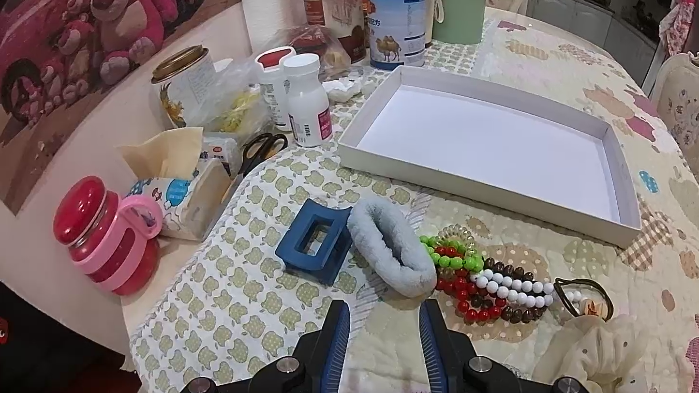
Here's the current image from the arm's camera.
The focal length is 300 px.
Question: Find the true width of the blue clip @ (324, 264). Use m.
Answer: 0.05

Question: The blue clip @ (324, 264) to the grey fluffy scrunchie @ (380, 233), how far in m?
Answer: 0.05

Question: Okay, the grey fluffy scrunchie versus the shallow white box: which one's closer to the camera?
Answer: grey fluffy scrunchie

